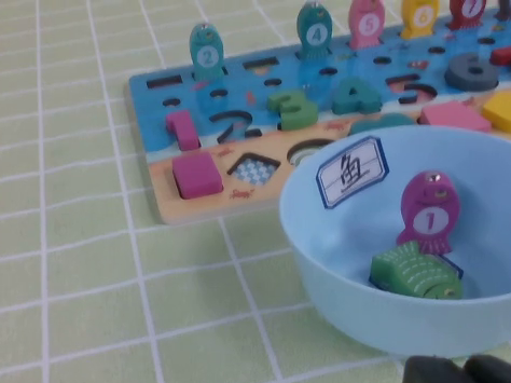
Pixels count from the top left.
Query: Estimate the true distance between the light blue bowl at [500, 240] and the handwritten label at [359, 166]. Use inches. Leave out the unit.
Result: 2.8
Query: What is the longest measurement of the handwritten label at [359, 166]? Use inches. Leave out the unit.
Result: 1.4
